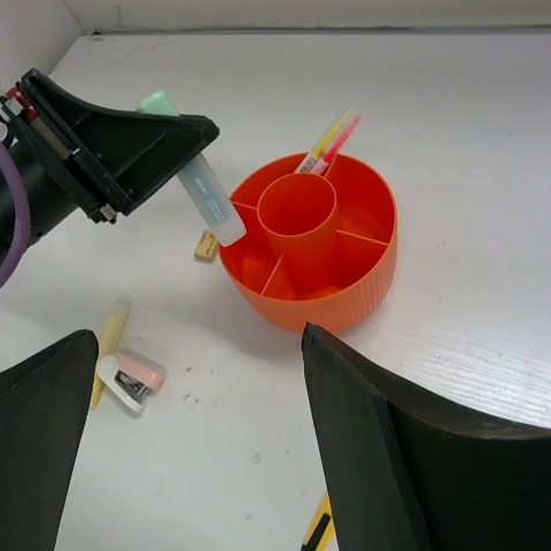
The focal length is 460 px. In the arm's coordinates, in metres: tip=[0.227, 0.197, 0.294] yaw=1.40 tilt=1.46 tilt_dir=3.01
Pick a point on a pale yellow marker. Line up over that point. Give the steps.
Pale yellow marker: at (116, 320)
Going straight down, the gripper lands at: (324, 474)
Error right in the image ≈ -0.199 m
Error up in the image ≈ 0.168 m
Image right, in the arm's axes = (cos(yaw), sin(yaw)) = (cos(1.40), sin(1.40)) = (0.170, 0.985)
Image up, in the arm's axes = (-sin(yaw), cos(yaw)) = (-0.985, 0.170)
Move = error right × image right + error up × image up = -0.199 × (0.170, 0.985) + 0.168 × (-0.985, 0.170) = (-0.199, -0.167) m
New position = tip + move = (0.227, 0.197) + (-0.199, -0.167) = (0.028, 0.030) m
Distance to move = √((-0.199)² + (-0.167)²) = 0.260 m
Lined up before the move (within 0.02 m)? 0.260 ≥ 0.02, so no
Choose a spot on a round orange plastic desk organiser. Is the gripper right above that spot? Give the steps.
Round orange plastic desk organiser: at (312, 261)
Going straight down, the gripper lands at: (324, 474)
Error right in the image ≈ 0.024 m (measured in the arm's xy plane; from this camera angle, the point appears left of the landing spot)
Error up in the image ≈ 0.146 m
Image right, in the arm's axes = (cos(yaw), sin(yaw)) = (cos(1.40), sin(1.40)) = (0.170, 0.985)
Image up, in the arm's axes = (-sin(yaw), cos(yaw)) = (-0.985, 0.170)
Move = error right × image right + error up × image up = 0.024 × (0.170, 0.985) + 0.146 × (-0.985, 0.170) = (-0.140, 0.048) m
New position = tip + move = (0.227, 0.197) + (-0.140, 0.048) = (0.087, 0.245) m
Distance to move = √((-0.140)² + 0.048²) = 0.148 m
Lined up (within 0.02 m)? 0.148 ≥ 0.02, so no
